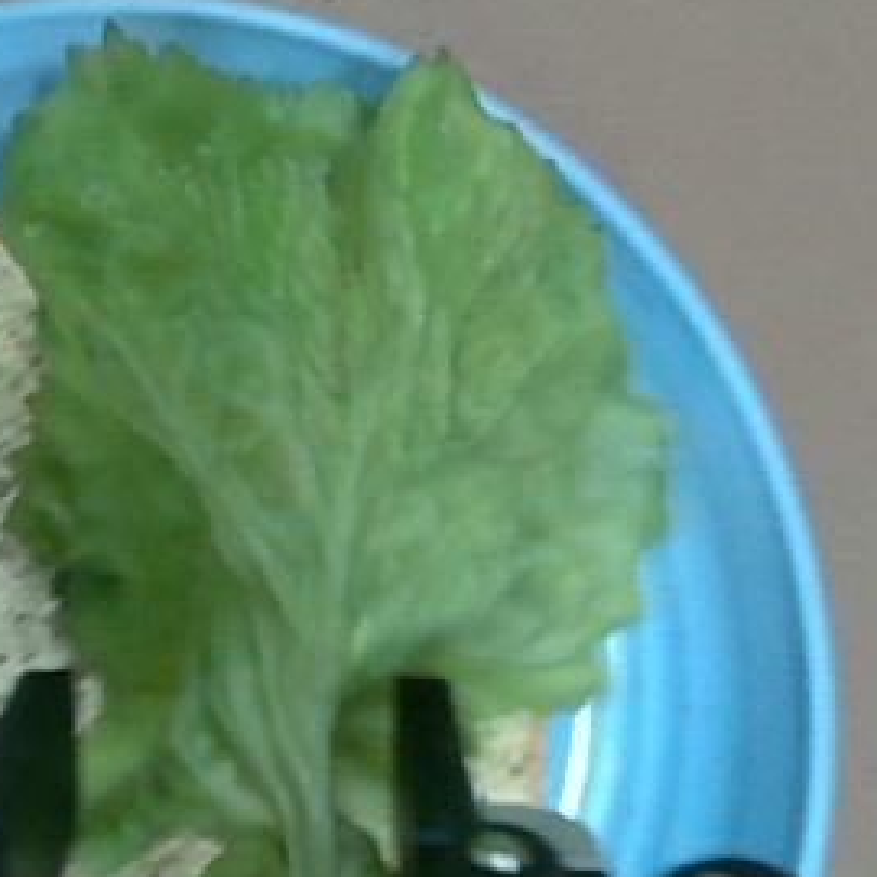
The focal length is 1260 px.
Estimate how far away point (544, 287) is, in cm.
15.8
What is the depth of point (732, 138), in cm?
22.8
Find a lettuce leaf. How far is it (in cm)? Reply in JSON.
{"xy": [319, 453], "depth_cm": 14.3}
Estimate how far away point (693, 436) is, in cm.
18.6
